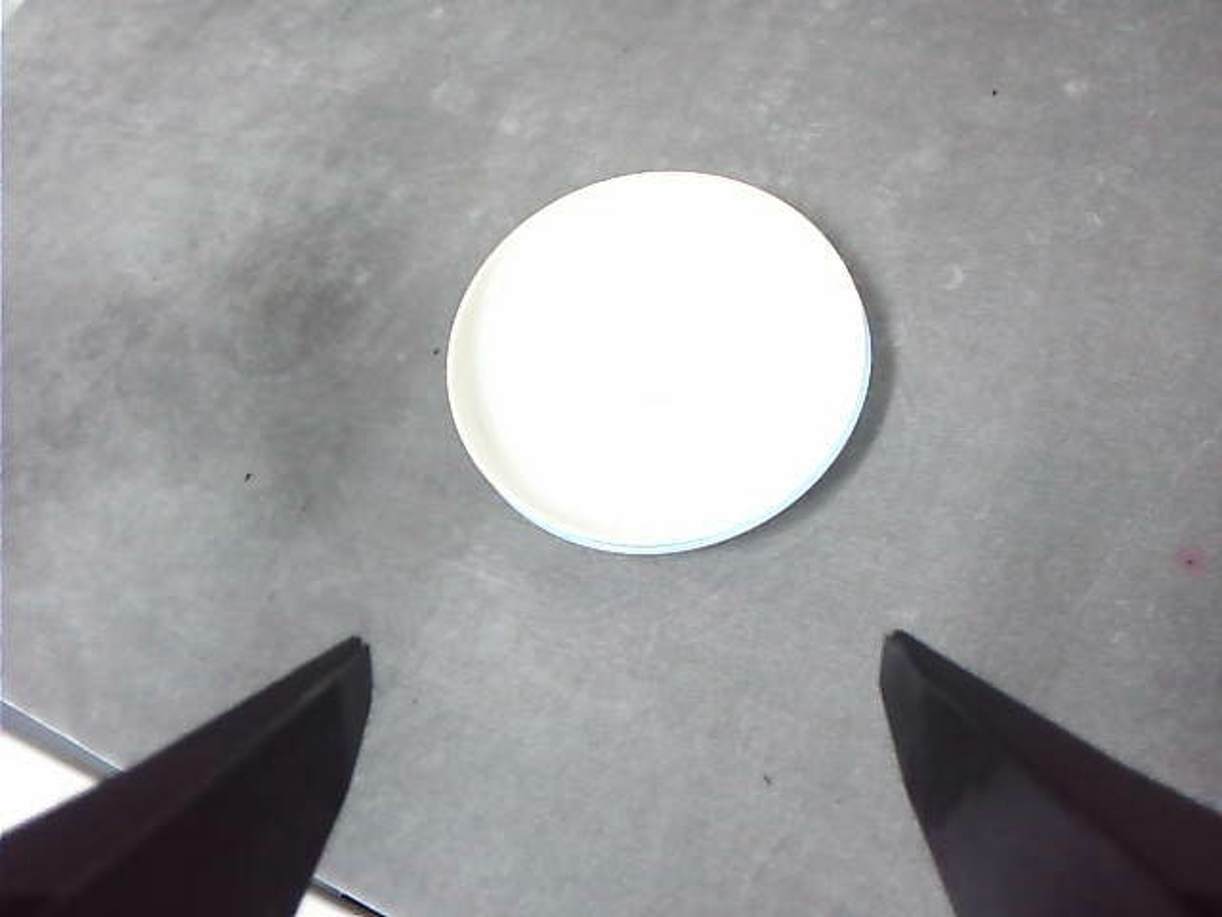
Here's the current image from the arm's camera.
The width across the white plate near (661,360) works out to 8 inches.
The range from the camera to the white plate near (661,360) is 17 inches.
